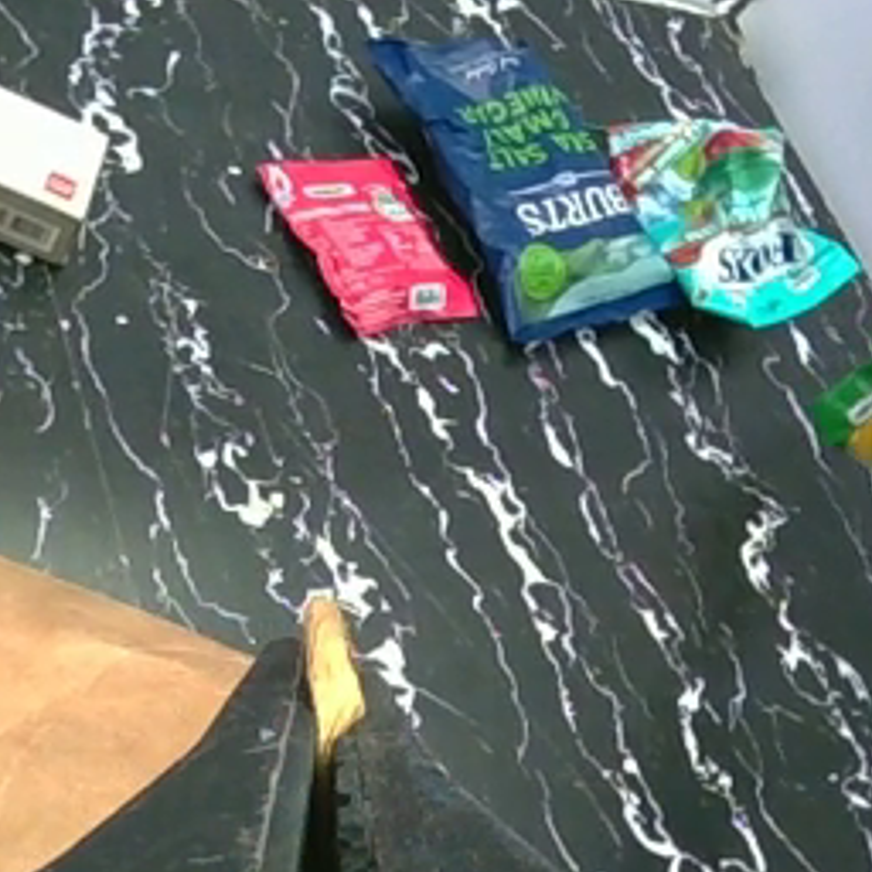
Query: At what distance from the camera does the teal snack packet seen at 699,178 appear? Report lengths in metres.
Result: 0.783 metres
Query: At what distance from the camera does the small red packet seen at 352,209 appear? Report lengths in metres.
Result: 0.674 metres
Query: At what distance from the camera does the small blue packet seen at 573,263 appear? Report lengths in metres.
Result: 0.707 metres
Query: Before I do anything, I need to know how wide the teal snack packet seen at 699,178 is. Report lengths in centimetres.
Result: 8.2 centimetres
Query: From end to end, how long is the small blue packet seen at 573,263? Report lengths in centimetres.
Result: 17.5 centimetres
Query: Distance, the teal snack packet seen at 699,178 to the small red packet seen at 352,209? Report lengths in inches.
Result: 9.3 inches
